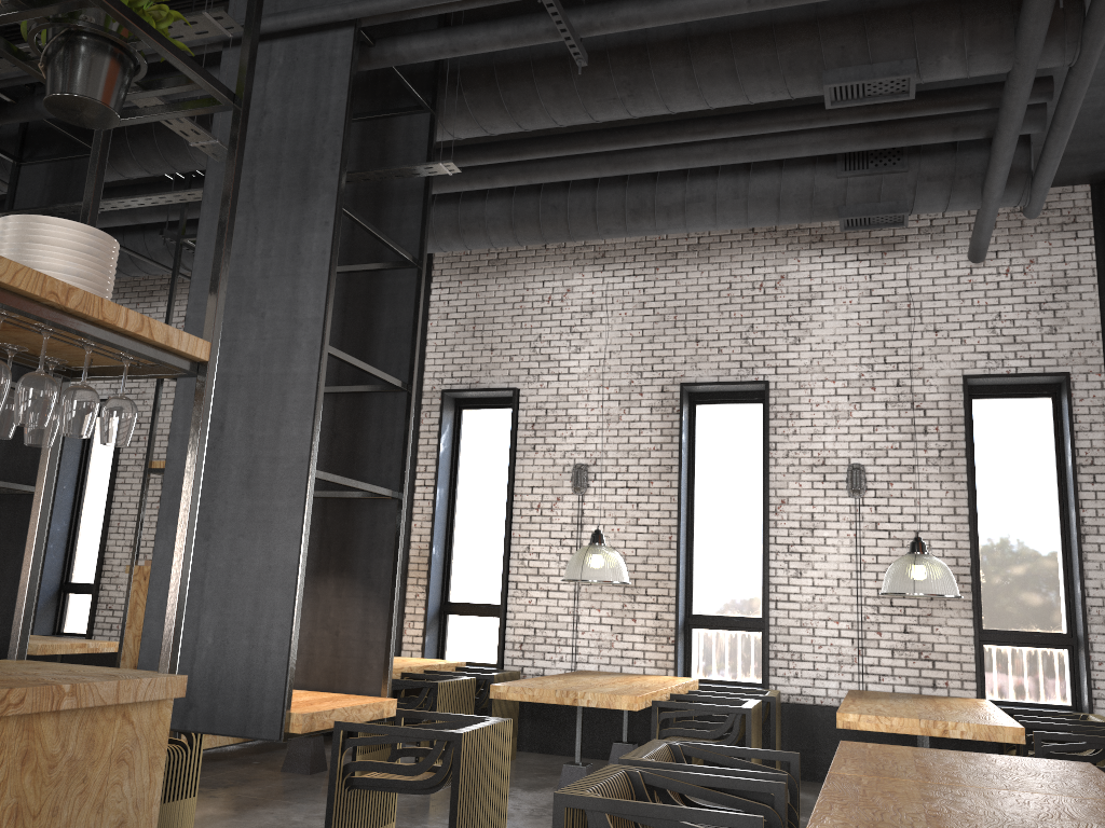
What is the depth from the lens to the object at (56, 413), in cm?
290.1
